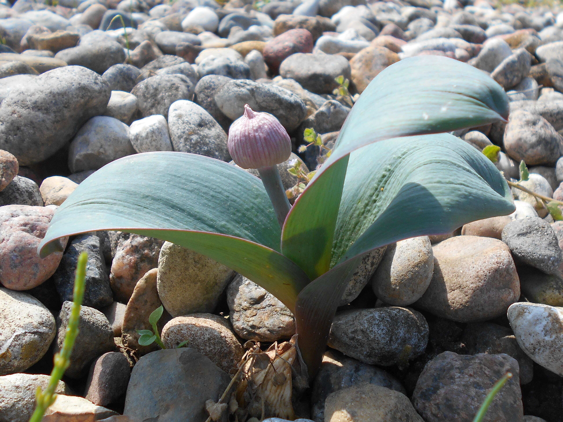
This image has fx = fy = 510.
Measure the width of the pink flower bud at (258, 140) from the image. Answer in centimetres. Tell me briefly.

3.0 cm or so.

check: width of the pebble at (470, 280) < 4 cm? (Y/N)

N

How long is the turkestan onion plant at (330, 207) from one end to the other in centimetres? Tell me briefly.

around 23.9 cm

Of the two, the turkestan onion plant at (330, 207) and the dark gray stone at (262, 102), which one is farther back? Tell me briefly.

The dark gray stone is further away.

